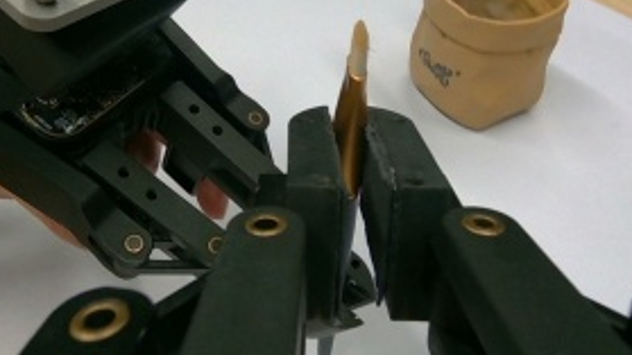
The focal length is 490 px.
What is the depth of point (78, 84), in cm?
14.7
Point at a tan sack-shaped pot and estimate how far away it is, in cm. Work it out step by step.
Location: (488, 41)
Edge pixels: (417, 22), (547, 64)
Apparent span = √((547 - 417)² + (64 - 22)²) = 137 px
Physical span ≈ 7.6 cm
Distance from the camera = focal length × physical span / apparent span = 490 × 7.6 / 137 = 27.2 cm
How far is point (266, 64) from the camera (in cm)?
36.8
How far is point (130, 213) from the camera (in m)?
0.144
